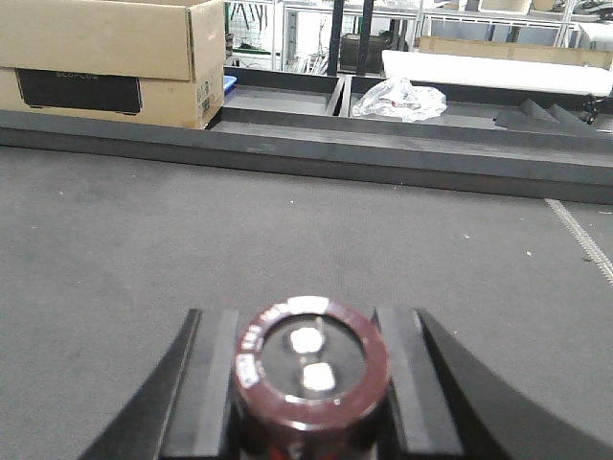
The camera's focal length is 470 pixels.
From the lens, the surface at (357, 273) is about 68.9 centimeters away.
From the lens, the cylindrical capacitor seen at (311, 368) is about 8.6 centimeters away.
From the lens, the crumpled plastic bag seen at (397, 99) is about 165.3 centimeters away.
From the lens, the surface at (228, 197) is about 86.6 centimeters away.
From the lens, the surface at (573, 316) is about 63.1 centimeters away.
